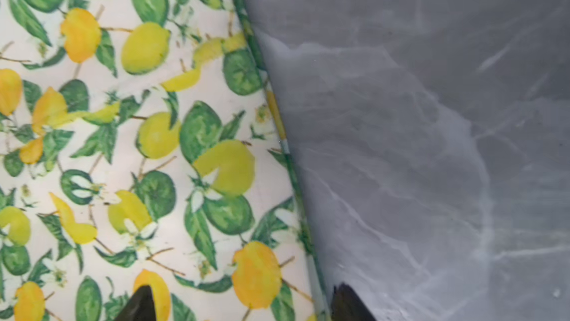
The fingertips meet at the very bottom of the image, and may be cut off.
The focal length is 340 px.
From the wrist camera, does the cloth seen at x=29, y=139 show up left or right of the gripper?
Easy: left.
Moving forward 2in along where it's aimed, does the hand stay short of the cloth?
Yes
